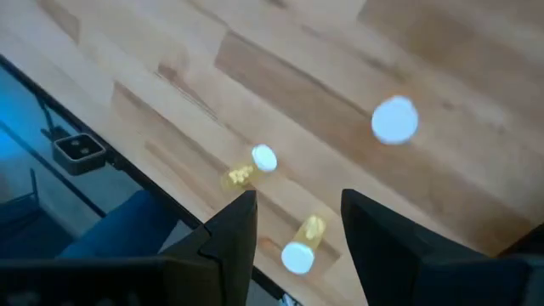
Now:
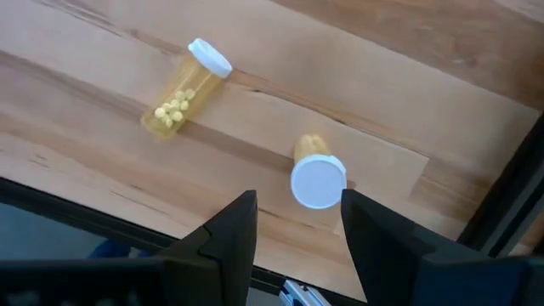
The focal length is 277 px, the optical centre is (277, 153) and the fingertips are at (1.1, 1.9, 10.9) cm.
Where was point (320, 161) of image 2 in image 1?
[299, 249]
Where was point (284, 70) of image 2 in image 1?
[308, 173]
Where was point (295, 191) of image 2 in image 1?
[284, 259]
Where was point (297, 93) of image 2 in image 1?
[314, 188]
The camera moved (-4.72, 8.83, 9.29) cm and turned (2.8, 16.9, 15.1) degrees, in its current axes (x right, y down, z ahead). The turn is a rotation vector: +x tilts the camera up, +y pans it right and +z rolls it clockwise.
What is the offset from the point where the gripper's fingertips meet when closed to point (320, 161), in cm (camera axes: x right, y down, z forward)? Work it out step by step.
In image 1: (299, 249)
Lens distortion: small
Corrected for the turn = (299, 249) rotated by (-2.8, -16.9, -15.1) degrees = (244, 267)
Parallax in y = 267 - 161 = 106 px
Pixels from centre = 267 - 153 = 114 px
Depth = (focal length * move down - pixels from centre * move ahead) / parallax = (277 * 8.83 - 114 * 9.29) / 106 = (2445.91 - 1059.06) / 106 = 1386.85 / 106 = 13.1 cm
Right of the camera = (x - centre x) * depth / focal length = (320 - 277) * 13.1 / 277 = 2.0 cm
Down from the camera = (y - centre y) * depth / focal length = (161 - 153) * 13.1 / 277 = 0.4 cm
From the fingertips = (right, down, depth) - fingertips = (2.0, 0.4, 13.1) - (1.1, 1.9, 10.9) = (0.9, -1.5, 2.2) cm
Between the fingers? no
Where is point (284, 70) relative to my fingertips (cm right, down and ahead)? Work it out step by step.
In image 1: (308, 173)
Lens distortion: small
Corrected for the turn = (308, 173) rotated by (-2.8, -16.9, -15.1) degrees = (233, 189)
Parallax in y = 189 - 70 = 119 px
Pixels from centre = 189 - 153 = 36 px
Depth = (focal length * move down - pixels from centre * move ahead) / parallax = (277 * 8.83 - 36 * 9.29) / 119 = (2445.91 - 334.44) / 119 = 2111.47 / 119 = 17.7 cm
Right of the camera = (x - centre x) * depth / focal length = (284 - 277) * 17.7 / 277 = 0.4 cm
Down from the camera = (y - centre y) * depth / focal length = (70 - 153) * 17.7 / 277 = -5.3 cm
From the fingertips = (right, down, depth) - fingertips = (0.4, -5.3, 17.7) - (1.1, 1.9, 10.9) = (-0.7, -7.2, 6.8) cm
Between the fingers? no
